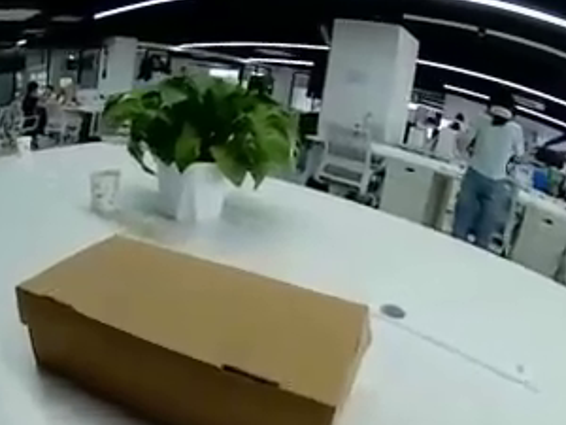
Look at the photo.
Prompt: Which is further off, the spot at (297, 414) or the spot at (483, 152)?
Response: the spot at (483, 152)

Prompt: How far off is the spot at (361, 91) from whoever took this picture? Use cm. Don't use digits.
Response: five hundred fifty-two centimetres

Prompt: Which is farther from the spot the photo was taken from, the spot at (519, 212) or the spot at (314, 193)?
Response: the spot at (519, 212)

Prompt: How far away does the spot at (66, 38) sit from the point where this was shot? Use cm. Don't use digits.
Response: five hundred eighty-two centimetres

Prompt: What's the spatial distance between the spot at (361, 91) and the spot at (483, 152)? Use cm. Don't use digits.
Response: three hundred twenty-five centimetres

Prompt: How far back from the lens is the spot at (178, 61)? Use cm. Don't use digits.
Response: six hundred twenty-five centimetres

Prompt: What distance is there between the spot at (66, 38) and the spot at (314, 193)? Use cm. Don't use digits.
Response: six hundred seventy centimetres

